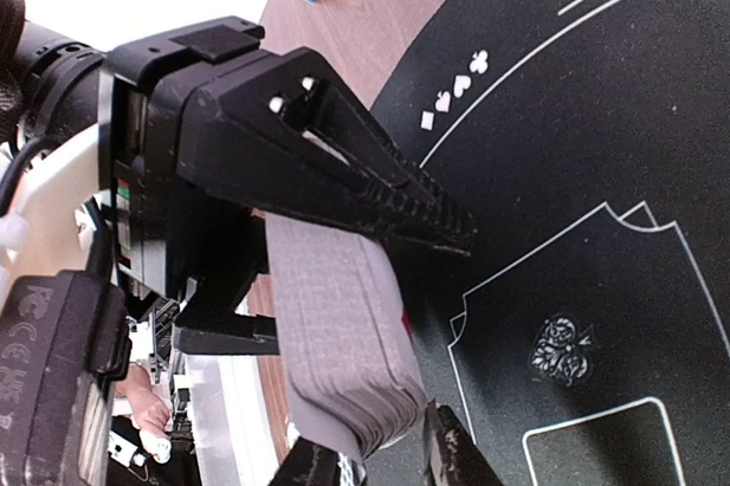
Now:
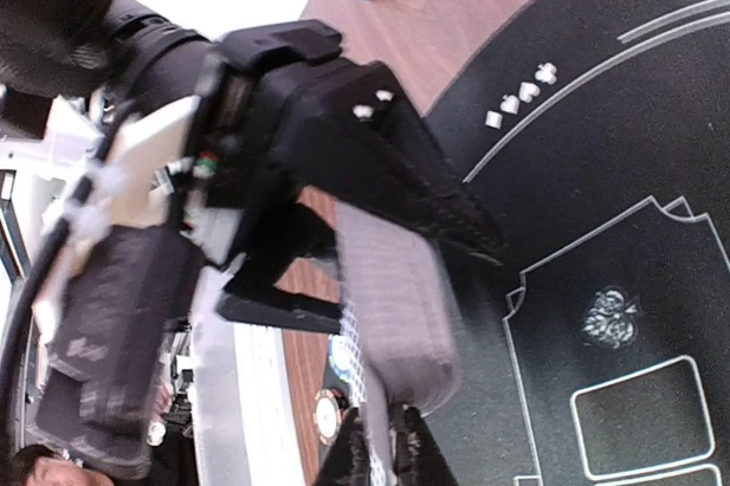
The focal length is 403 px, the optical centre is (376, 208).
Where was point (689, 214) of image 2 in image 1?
[652, 224]
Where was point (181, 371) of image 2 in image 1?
[177, 391]
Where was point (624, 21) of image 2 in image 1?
out of view
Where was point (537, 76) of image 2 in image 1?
[472, 67]
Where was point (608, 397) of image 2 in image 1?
[562, 441]
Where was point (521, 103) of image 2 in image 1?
[455, 100]
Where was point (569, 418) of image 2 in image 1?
[522, 460]
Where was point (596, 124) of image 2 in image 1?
[537, 118]
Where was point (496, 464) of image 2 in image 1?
out of view
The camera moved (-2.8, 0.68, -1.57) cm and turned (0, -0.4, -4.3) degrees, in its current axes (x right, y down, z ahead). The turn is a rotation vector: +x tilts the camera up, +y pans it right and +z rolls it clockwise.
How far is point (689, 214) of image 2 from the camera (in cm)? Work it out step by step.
In image 1: (652, 224)
Lens distortion: too large to triangulate
Depth by eye ~ 9.5 cm
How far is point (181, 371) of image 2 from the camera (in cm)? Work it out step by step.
In image 1: (177, 391)
Lens distortion: too large to triangulate
Depth by eye ~ 75.7 cm
